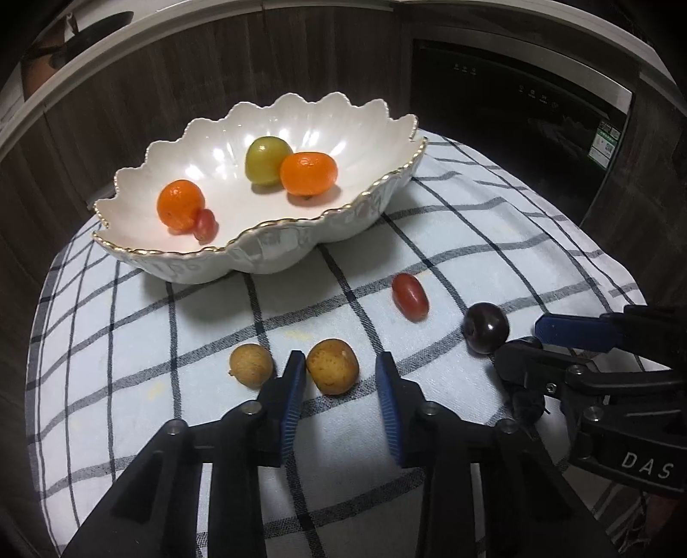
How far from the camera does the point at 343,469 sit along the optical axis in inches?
4.00

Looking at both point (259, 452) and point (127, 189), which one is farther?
point (127, 189)

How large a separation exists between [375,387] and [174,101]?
691mm

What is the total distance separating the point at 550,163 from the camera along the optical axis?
0.35 meters

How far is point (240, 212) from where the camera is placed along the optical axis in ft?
0.68

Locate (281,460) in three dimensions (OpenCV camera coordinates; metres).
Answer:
(-0.017, 0.050, 0.066)

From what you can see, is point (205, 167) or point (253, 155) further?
point (205, 167)

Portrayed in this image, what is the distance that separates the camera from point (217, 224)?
19.9cm

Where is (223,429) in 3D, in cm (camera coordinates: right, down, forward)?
(-3.5, 4.1, 6.6)

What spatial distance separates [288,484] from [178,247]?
184mm

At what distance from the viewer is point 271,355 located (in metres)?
0.14

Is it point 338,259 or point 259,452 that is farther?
point 338,259

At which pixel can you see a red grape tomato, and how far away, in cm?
(409, 297), 14.4 cm

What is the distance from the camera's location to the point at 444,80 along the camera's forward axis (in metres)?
0.47

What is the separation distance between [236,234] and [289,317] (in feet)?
0.28

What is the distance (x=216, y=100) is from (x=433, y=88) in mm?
553

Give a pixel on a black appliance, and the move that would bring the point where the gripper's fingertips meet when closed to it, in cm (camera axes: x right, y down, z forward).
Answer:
(515, 108), offset (36.1, -41.6, 22.4)

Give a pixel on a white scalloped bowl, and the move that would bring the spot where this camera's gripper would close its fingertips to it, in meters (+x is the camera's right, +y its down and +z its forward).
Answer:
[343,228], offset (0.002, -0.068, 0.006)

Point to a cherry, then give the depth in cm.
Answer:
(484, 327), 12.0 cm

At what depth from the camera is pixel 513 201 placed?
21.0 centimetres

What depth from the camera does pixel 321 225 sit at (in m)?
0.12
